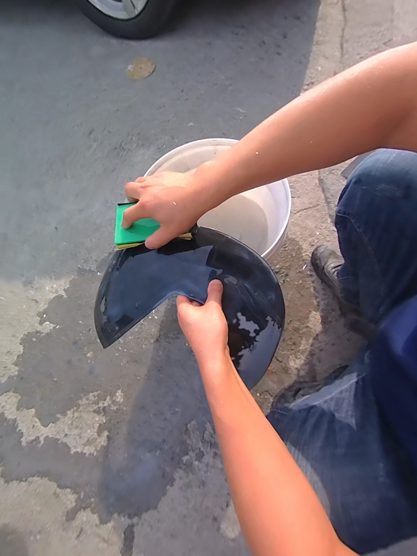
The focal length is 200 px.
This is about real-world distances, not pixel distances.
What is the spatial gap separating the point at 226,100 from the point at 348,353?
1.113 metres

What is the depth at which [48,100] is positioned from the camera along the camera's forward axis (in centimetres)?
96.9

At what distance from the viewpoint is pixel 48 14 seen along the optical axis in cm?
110.9

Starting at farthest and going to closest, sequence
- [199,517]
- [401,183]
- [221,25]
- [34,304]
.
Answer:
1. [221,25]
2. [34,304]
3. [199,517]
4. [401,183]

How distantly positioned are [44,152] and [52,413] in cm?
100.5

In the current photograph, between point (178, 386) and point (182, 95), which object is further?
point (182, 95)

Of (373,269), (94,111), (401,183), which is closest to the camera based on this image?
(401,183)

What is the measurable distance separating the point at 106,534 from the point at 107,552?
3.0cm

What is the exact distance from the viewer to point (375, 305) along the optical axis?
1.266 ft

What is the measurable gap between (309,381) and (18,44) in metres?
2.056

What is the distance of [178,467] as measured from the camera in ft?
1.745

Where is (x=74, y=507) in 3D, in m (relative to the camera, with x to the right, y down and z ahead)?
(-0.318, 0.543, 0.477)

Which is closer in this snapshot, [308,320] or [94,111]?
[308,320]

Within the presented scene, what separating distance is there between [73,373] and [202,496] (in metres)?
0.485

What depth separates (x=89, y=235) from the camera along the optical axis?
75.9 cm

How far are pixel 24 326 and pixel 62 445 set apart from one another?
0.377 metres

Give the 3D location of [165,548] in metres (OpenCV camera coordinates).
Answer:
(-0.097, 0.615, 0.457)

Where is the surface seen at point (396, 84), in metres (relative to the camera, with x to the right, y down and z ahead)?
(0.158, -0.162, 0.169)

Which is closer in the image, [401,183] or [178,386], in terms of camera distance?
[401,183]

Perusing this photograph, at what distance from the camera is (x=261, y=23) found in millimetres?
1002

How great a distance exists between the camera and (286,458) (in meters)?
0.221

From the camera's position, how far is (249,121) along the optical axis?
2.888ft

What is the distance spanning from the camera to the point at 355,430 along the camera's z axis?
29.1 centimetres
